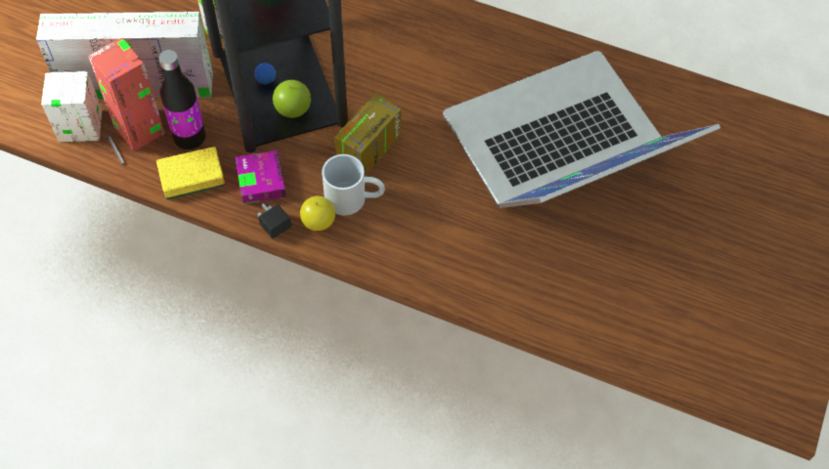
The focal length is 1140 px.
farther from camera (the spot at pixel (340,308) vs the box near (370,132)) = The spot at pixel (340,308).
the spot at pixel (202,442) compared to the charger near (274,220), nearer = The charger near (274,220).
spatial distance the box near (370,132) to the charger near (274,220) = 0.23 m.
camera proximity the spot at pixel (190,68) vs the spot at pixel (146,211) = The spot at pixel (190,68).
